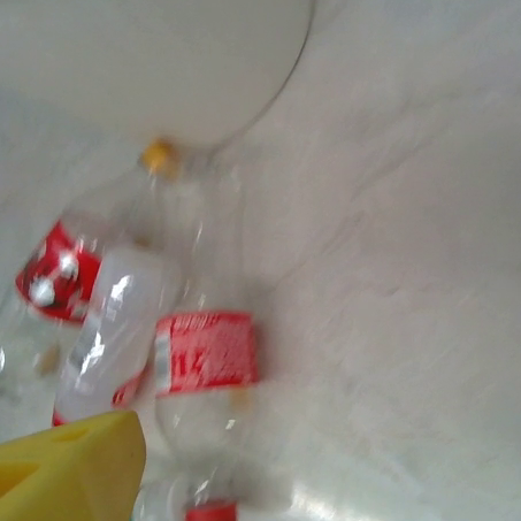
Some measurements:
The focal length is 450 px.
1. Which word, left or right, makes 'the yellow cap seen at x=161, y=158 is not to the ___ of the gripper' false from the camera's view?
Left
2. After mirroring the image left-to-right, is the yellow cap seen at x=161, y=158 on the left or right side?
Right
